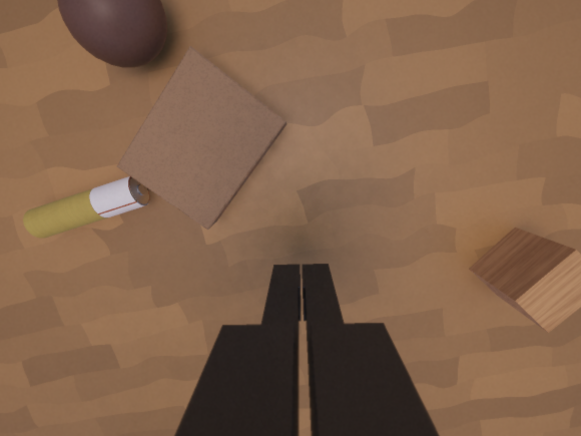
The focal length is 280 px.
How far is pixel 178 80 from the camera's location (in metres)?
0.137

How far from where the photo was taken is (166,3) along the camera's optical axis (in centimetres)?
14.7

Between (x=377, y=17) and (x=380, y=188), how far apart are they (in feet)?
0.302

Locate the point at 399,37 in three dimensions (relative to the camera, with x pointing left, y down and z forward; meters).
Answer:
(-0.059, -0.097, 0.149)

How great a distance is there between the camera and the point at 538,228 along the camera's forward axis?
0.175 metres

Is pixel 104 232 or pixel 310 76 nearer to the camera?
pixel 310 76

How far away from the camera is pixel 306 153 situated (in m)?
0.165

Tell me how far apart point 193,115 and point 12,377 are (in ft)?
0.762

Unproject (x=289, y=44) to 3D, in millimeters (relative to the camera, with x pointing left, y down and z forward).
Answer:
(0, -94, 151)

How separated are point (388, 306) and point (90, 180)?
0.203 metres

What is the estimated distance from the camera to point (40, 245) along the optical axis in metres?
0.181

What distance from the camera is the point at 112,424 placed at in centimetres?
21.6

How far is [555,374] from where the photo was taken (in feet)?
0.659

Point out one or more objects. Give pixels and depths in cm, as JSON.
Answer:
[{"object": "ball", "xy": [113, 15], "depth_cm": 11.3}, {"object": "box", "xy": [200, 140], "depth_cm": 14.4}, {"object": "battery", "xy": [86, 207], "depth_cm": 15.6}, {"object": "block", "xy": [539, 277], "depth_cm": 14.2}]

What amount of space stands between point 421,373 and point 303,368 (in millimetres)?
84

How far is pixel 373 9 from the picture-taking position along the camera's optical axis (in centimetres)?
14.6

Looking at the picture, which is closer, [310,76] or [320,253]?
[310,76]
